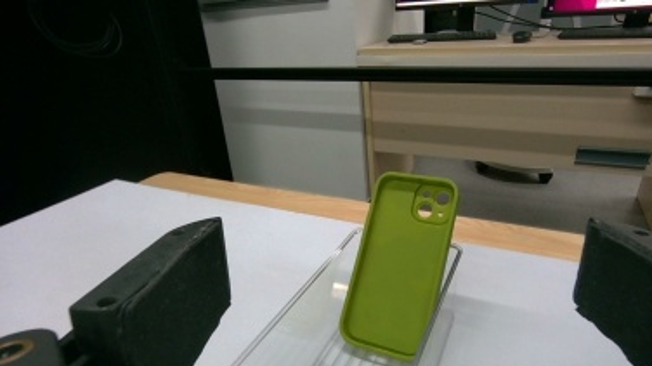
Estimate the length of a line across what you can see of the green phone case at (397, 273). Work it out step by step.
Real size: about 15.0 cm
Endpoints: (377, 351), (423, 178)
Apparent size = sqrt((423 - 377)^2 + (351 - 178)^2) = 179 px
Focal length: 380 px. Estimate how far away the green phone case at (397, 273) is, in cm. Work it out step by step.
Depth = focal length * real size / apparent size = 380 * 15.0 / 179 = 31.8 cm
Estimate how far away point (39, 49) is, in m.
1.209
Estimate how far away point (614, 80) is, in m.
0.893
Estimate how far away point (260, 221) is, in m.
0.523
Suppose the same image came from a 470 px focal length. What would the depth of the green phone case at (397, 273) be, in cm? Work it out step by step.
Depth = focal length * real size / apparent size = 470 * 15.0 / 179 = 39.4 cm
